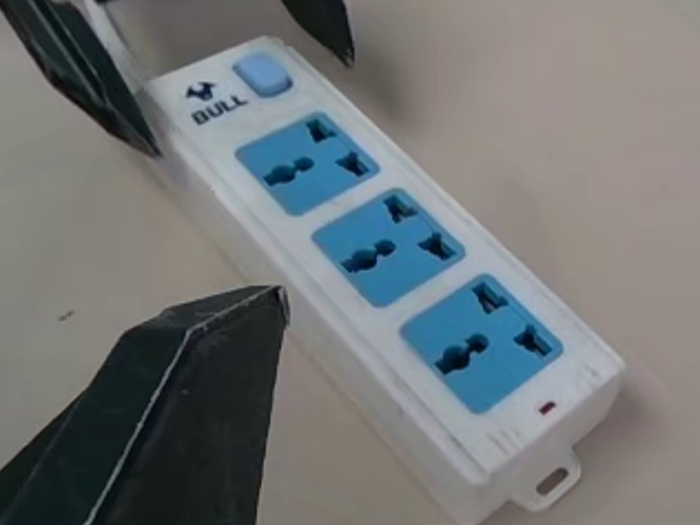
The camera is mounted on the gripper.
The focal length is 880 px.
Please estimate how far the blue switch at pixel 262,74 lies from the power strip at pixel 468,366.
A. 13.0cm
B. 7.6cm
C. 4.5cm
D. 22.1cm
A
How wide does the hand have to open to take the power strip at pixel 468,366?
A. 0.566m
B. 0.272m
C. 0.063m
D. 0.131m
C
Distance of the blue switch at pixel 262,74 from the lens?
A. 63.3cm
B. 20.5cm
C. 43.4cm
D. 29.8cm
D
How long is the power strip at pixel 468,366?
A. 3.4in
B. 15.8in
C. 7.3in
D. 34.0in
C
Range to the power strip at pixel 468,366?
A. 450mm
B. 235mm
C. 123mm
B
